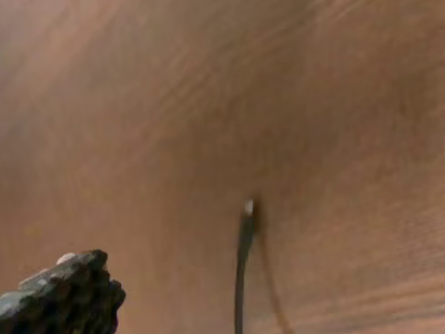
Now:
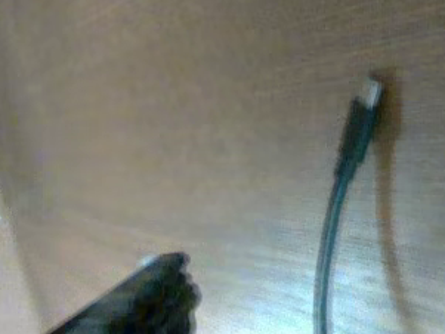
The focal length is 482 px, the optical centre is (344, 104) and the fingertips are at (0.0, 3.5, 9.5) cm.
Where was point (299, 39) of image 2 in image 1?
[200, 192]
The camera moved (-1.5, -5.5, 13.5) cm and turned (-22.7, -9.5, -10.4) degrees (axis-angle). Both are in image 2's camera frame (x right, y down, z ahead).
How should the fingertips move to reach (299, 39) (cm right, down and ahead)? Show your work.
Match in image 1: (200, 192)
Lens distortion: small
Without the rotation = (200, 192) rotated by (22.7, 9.5, 10.4) degrees = (287, -21)
Shift in y = -21 - 39 = -60 px
Pixels from centre = -21 - 104 = -125 px
Depth = (focal length * move down - pixels from centre * move ahead) / shift = (482 * (-5.5) - (-125) * 13.5) / (-60) = (-2651 - (-1687.5)) / (-60) = -963.5 / (-60) = 16.1 cm
Right of the camera = (x - centre x) * depth / focal length = (299 - 344) * 16.1 / 482 = -1.5 cm
Down from the camera = (y - centre y) * depth / focal length = (39 - 104) * 16.1 / 482 = -2.2 cm
Offset = (right, down, depth) - fingertips = (-1.5, -2.2, 16.1) - (0.0, 3.5, 9.5) = (-1.5, -5.7, 6.6) cm
Between the fingers? no
